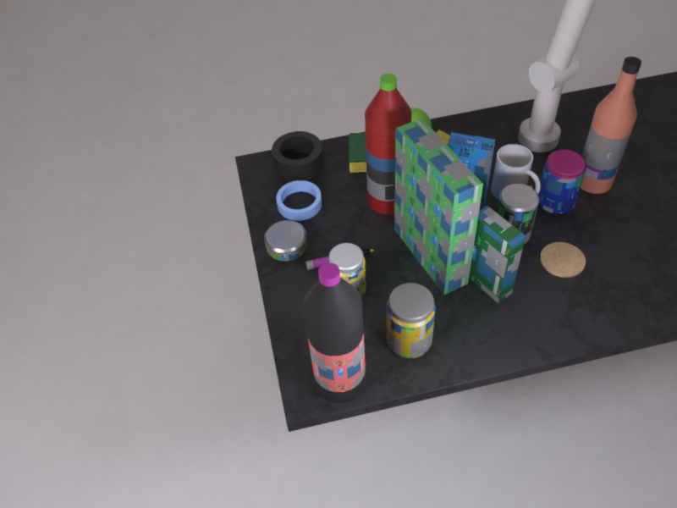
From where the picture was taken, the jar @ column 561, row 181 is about 1.34 metres away.
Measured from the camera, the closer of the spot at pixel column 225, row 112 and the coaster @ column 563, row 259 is the coaster @ column 563, row 259.
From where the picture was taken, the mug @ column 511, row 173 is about 1.38 metres away.
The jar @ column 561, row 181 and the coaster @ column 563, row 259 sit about 0.15 metres from each other.
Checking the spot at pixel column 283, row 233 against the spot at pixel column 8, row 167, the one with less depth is the spot at pixel column 283, row 233.
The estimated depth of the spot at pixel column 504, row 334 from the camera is 1.24 metres.
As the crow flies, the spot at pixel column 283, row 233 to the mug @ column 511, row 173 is 0.47 metres.
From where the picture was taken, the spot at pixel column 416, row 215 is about 1.28 metres away.
